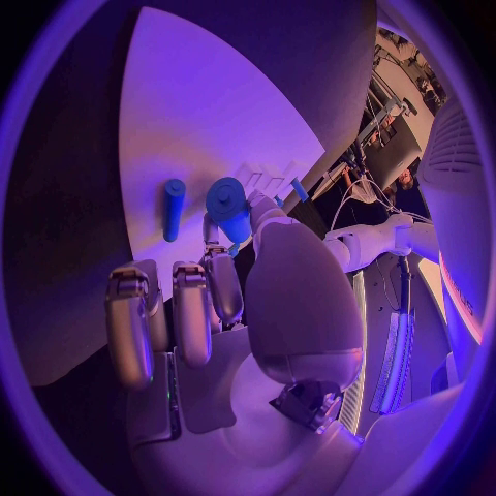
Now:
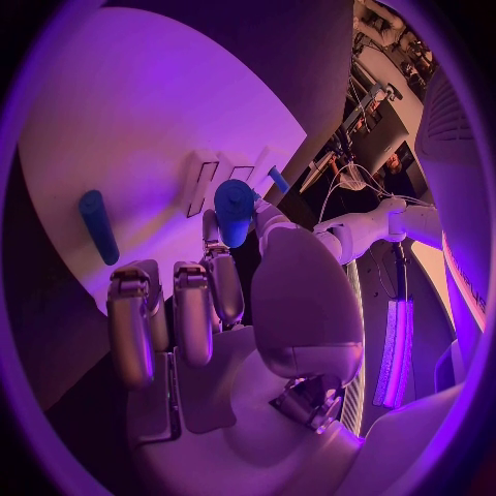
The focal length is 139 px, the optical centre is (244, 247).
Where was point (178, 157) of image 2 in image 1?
[234, 165]
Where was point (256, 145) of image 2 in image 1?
[286, 160]
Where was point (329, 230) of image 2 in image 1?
[339, 239]
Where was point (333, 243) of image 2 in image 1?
[341, 251]
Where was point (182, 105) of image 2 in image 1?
[247, 129]
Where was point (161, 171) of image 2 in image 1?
[221, 174]
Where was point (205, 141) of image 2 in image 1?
[254, 155]
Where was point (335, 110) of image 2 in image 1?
[351, 127]
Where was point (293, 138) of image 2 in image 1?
[313, 153]
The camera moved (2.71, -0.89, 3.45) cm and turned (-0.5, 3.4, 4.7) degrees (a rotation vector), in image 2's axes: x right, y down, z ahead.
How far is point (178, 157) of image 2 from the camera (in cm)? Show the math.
Same point in image 1: (234, 165)
Lens distortion: too large to triangulate
Depth by eye ≈ 8.7 cm
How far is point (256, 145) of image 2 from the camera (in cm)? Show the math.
Same point in image 1: (286, 160)
Lens distortion: too large to triangulate
Depth by eye ≈ 15.2 cm
